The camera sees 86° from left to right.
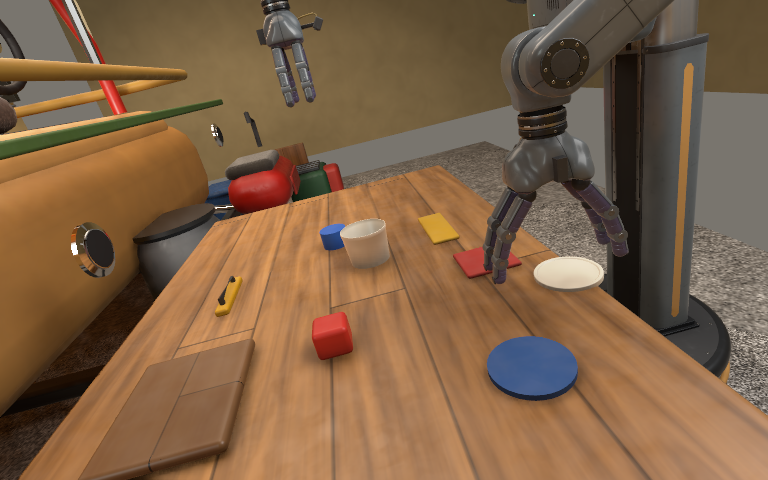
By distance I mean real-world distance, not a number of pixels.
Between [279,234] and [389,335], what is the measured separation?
0.66 meters

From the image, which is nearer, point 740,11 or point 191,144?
point 191,144

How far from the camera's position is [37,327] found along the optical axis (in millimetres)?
1220

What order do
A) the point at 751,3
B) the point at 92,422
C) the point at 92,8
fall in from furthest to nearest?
the point at 92,8 > the point at 751,3 > the point at 92,422

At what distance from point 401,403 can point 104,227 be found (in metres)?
1.63

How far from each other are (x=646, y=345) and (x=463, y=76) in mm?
7104

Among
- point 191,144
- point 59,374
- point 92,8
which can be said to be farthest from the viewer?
point 92,8

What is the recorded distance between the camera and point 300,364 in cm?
61.7

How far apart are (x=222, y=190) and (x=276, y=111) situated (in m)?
3.08

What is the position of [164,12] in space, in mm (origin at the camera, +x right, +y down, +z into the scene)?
(-3209, -3326, 6057)

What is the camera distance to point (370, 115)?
6.96 metres

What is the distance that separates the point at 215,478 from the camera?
18.21 inches

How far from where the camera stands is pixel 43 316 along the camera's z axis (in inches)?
49.05

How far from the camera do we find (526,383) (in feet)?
1.56

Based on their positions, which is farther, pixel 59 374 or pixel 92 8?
pixel 92 8

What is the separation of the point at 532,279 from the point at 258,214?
1.03 m

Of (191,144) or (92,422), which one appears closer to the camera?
(92,422)

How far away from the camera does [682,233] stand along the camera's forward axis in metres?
1.06

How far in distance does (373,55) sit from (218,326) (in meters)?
6.63

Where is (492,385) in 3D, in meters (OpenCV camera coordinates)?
(0.130, 0.174, 0.496)

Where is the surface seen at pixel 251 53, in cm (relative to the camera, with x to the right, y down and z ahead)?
(-204.5, -287.9, 639.5)

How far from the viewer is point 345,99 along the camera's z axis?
6813 mm

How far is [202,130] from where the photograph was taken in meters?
6.70
